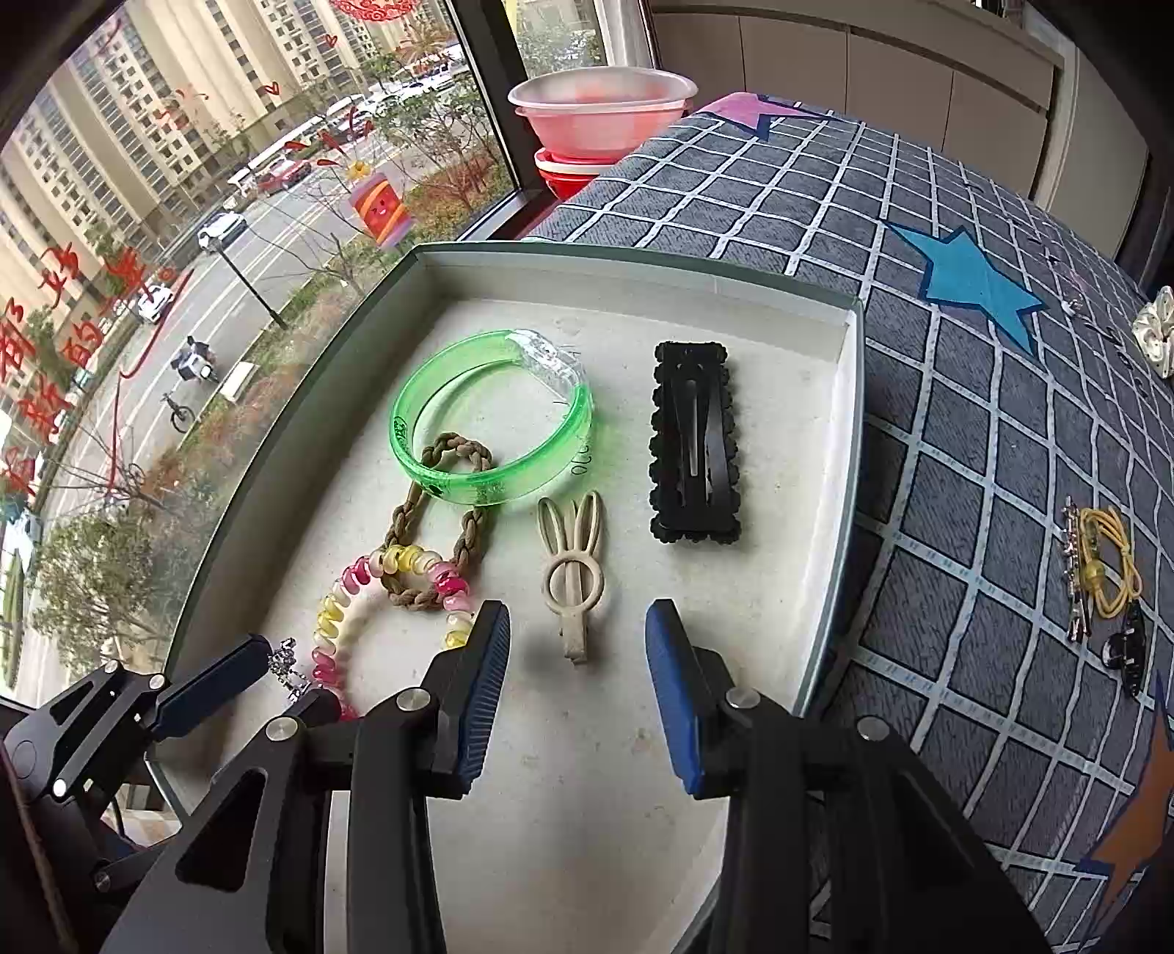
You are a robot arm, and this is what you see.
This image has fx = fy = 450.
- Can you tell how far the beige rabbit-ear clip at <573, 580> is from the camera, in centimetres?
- Estimated at 13.7 cm.
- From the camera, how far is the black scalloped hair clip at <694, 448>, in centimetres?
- The black scalloped hair clip at <694, 448> sits about 14.3 cm away.
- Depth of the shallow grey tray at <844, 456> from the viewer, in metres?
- It's 0.114 m away.
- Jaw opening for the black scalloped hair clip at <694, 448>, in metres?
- I'd estimate 0.029 m.
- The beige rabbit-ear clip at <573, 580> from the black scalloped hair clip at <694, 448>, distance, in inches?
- That's roughly 2.3 in.
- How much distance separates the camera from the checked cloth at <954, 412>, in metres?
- Looks like 0.136 m.
